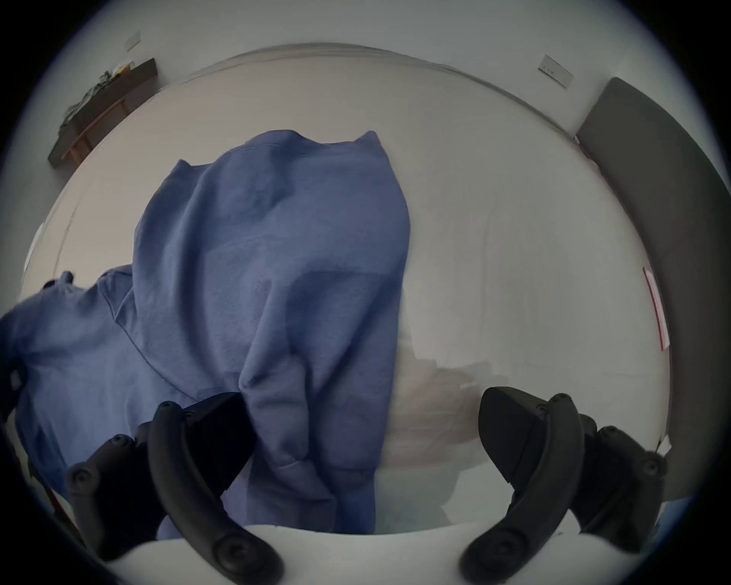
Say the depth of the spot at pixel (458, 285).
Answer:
About 11.0 cm
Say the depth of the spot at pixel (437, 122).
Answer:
About 19.2 cm
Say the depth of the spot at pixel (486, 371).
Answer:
About 9.4 cm
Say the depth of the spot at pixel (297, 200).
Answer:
About 11.9 cm
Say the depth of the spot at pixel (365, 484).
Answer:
About 6.5 cm
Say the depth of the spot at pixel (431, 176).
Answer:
About 14.3 cm
